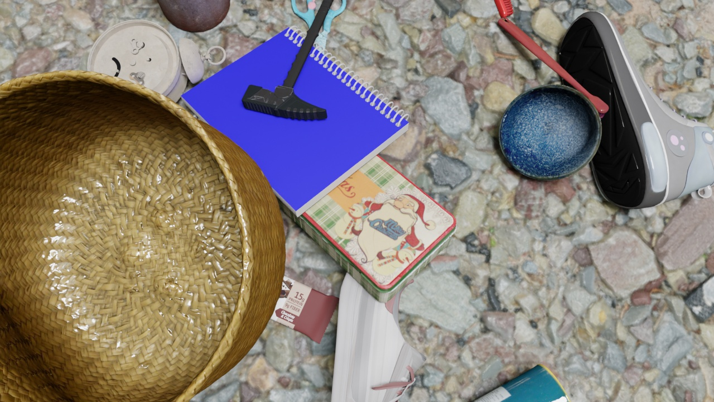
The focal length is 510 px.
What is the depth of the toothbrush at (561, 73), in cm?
64.2
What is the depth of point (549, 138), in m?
0.594
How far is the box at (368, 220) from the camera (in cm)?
55.8
